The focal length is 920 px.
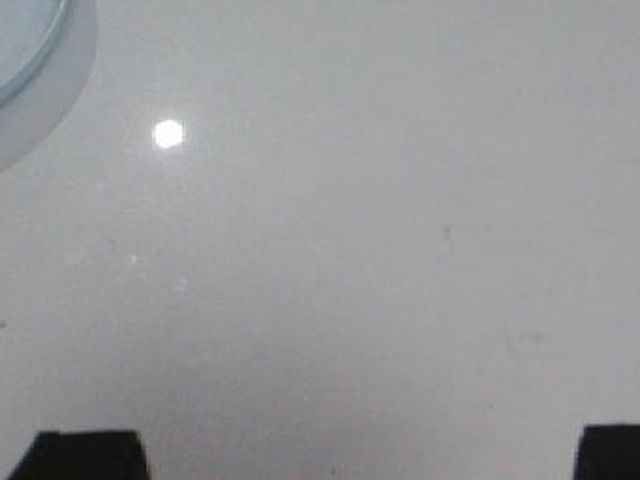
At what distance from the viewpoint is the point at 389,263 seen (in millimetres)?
413

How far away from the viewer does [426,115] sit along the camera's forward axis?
0.44 metres

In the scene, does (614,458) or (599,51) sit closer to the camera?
(614,458)

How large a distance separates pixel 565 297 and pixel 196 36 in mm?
222

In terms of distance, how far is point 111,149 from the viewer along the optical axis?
442mm

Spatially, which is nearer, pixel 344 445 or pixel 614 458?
pixel 614 458

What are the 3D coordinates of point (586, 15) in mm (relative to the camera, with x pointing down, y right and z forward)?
(-113, 134, 465)

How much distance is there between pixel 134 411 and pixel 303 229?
109 mm

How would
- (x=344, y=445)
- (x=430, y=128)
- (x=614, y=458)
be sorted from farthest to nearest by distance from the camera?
1. (x=430, y=128)
2. (x=344, y=445)
3. (x=614, y=458)

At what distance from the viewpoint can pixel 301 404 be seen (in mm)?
389

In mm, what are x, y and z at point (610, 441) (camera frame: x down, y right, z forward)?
(23, 33, 105)

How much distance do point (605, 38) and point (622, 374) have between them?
17.3 centimetres

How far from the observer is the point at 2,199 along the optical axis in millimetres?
433

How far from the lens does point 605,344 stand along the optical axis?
395mm

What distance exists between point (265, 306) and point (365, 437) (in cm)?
7.2

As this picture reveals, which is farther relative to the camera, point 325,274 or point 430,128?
point 430,128

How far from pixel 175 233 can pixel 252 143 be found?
0.06 meters

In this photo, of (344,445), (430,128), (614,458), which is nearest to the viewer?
(614,458)

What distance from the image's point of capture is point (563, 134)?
0.44 metres

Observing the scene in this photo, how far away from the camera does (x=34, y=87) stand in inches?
18.03

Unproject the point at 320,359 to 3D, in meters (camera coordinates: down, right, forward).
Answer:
(0.051, 0.000, 0.396)

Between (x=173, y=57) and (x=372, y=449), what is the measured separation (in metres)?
0.22

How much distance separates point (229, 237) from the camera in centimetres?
42.1
